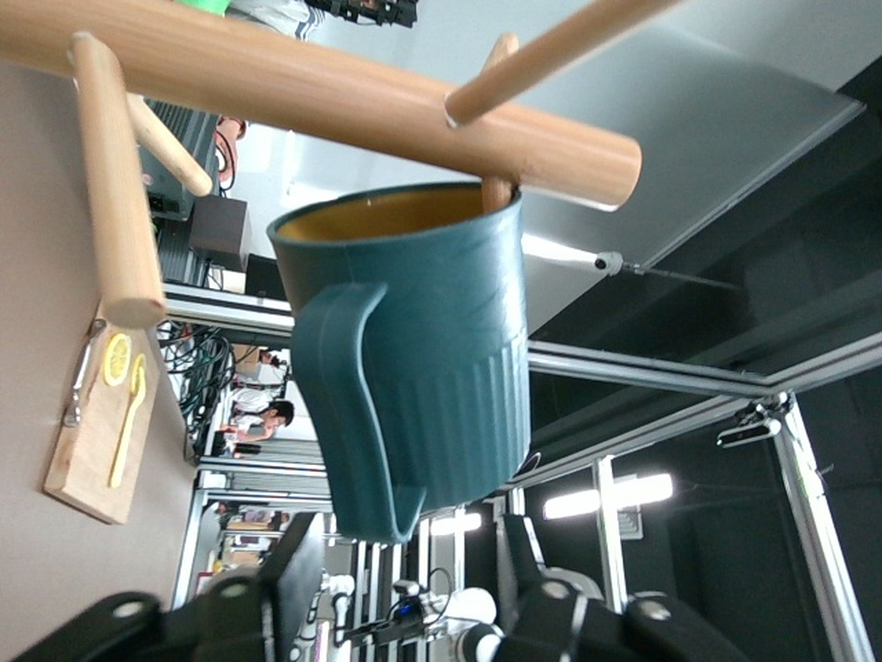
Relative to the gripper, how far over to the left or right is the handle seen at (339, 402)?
Left: 1.5 centimetres
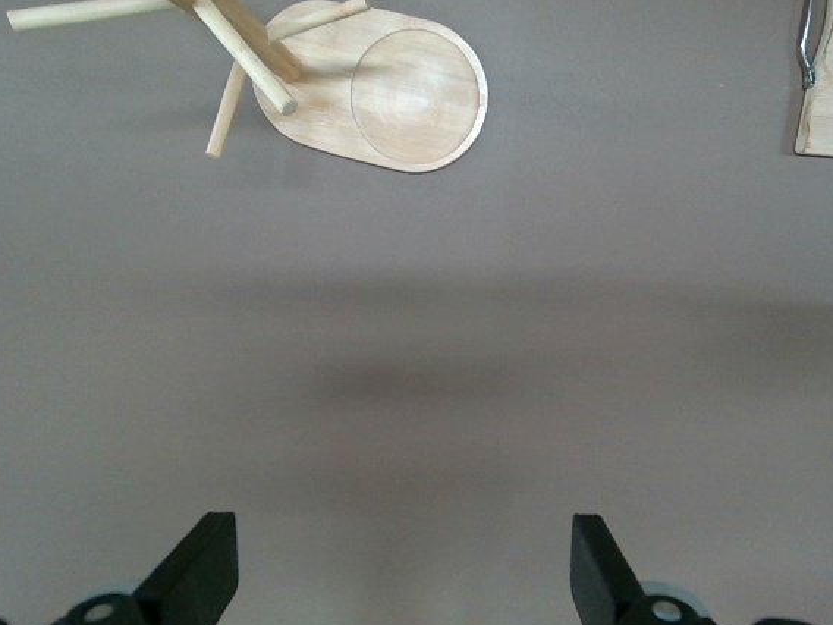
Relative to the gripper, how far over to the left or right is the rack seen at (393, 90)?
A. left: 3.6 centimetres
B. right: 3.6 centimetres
A.
